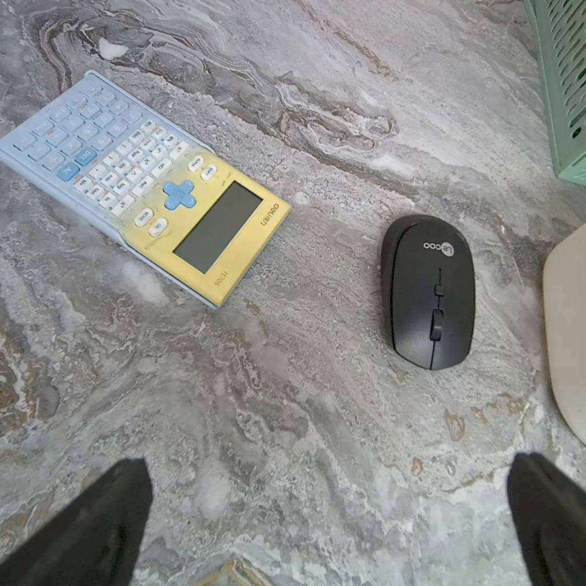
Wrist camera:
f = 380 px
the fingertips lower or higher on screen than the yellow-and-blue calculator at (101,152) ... Lower.
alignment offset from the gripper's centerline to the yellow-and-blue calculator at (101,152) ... Left: 14 cm, up: 3 cm.
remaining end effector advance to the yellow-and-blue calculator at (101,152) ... 17 cm.
